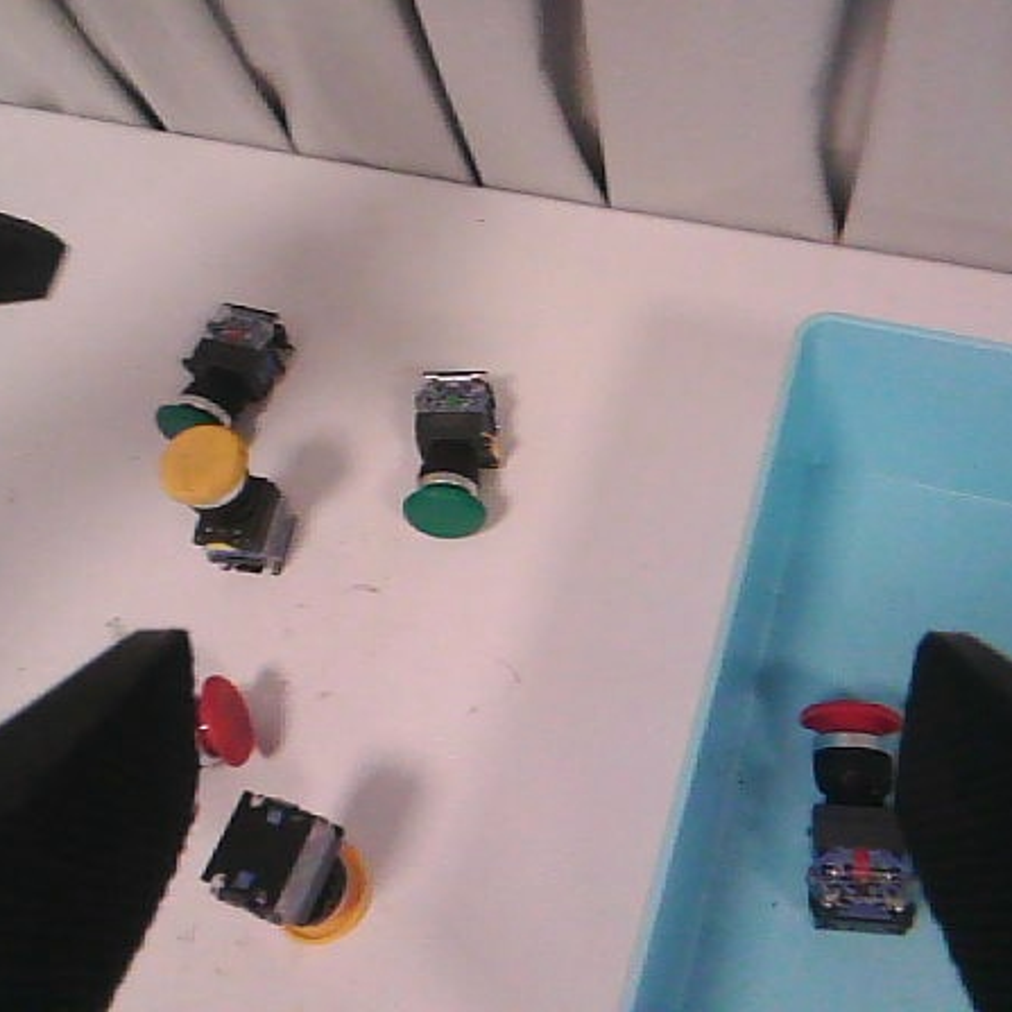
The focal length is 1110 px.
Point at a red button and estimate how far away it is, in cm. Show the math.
Position in the image: (227, 734)
Edges: (225, 680), (225, 761)
Apparent size = 761 - 680 = 81 px
Actual size ≈ 3.3 cm
Depth = focal length × actual size / apparent size = 1110 × 3.3 / 81 = 45.2 cm
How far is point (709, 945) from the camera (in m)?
0.422
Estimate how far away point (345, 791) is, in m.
0.471
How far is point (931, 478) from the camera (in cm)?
50.2
